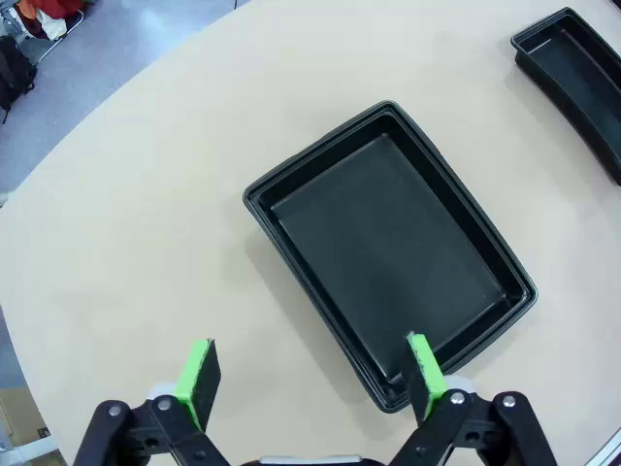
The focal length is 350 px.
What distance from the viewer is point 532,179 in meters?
0.256

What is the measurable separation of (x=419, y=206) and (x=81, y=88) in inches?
75.48

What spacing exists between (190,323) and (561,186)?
34.1cm

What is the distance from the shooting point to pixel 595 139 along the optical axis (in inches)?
9.20

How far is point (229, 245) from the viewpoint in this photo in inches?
10.89

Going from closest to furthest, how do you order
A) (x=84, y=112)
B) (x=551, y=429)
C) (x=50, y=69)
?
(x=551, y=429), (x=84, y=112), (x=50, y=69)

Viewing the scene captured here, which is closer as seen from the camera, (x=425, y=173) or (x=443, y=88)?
(x=425, y=173)

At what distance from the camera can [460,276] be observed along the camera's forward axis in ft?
0.814

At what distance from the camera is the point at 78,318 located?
0.283m

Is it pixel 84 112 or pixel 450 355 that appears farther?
pixel 84 112

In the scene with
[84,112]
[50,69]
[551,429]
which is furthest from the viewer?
[50,69]

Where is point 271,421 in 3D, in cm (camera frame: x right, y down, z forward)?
(-3.1, 14.5, 24.8)

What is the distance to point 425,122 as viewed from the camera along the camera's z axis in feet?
0.905

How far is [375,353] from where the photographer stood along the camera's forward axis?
9.67 inches

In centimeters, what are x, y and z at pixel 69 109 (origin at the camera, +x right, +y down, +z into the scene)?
(-126.7, -67.4, 143.8)

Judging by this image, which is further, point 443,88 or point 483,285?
point 443,88

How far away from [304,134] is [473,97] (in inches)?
6.20

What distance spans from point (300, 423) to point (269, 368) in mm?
51

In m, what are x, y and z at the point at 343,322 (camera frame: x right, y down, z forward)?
(0.023, 0.060, 0.241)

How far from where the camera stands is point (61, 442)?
0.263m

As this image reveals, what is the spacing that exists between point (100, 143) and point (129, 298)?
170 mm

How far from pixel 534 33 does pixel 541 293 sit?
254 millimetres

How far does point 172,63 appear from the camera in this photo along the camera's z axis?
32.1cm
